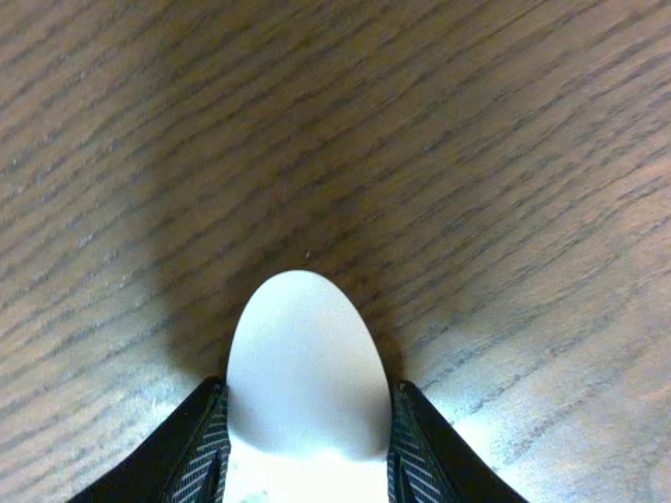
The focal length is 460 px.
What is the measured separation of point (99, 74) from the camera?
0.261ft

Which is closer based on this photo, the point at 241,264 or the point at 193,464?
the point at 193,464

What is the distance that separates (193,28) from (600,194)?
0.081 meters

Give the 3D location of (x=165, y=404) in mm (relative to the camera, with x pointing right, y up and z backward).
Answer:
(-37, -33, -96)

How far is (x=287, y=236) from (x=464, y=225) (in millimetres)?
34

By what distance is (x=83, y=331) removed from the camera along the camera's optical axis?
0.300 feet

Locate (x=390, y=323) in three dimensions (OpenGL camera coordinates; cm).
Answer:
(1.1, -1.5, -9.3)

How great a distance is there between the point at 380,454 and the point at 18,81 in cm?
9.9

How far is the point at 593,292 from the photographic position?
0.306ft

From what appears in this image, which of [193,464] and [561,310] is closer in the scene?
[193,464]

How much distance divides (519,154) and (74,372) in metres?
0.101

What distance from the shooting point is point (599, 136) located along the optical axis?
8.6cm

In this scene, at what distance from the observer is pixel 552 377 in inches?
3.84

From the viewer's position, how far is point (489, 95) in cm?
8.3

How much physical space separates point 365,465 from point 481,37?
8.4 cm

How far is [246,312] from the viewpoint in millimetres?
91

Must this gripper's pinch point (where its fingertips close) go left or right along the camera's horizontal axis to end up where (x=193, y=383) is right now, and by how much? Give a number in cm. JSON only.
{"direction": "left", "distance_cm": 2.4}

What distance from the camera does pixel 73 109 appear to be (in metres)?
0.080

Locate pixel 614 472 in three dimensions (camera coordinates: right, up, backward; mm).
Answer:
(62, -49, -104)

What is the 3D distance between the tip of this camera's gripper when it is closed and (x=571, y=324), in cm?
5.7

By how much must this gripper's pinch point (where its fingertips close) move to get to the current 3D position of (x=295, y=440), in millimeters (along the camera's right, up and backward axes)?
(-1, -3, 6)

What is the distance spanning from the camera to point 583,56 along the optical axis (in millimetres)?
82

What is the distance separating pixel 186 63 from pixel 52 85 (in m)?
0.025
